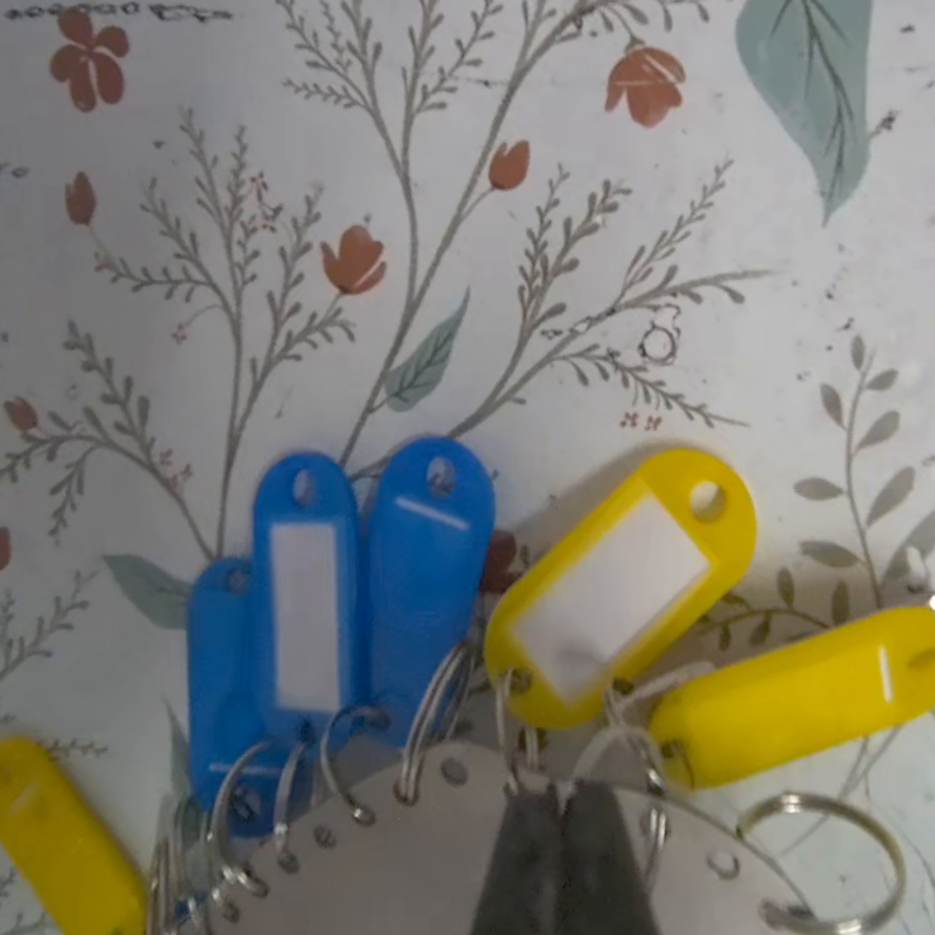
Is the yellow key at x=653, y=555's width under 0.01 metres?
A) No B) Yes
A
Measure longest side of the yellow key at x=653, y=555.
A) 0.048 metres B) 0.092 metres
A
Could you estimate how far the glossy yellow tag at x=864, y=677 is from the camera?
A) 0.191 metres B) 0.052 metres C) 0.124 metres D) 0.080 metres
C
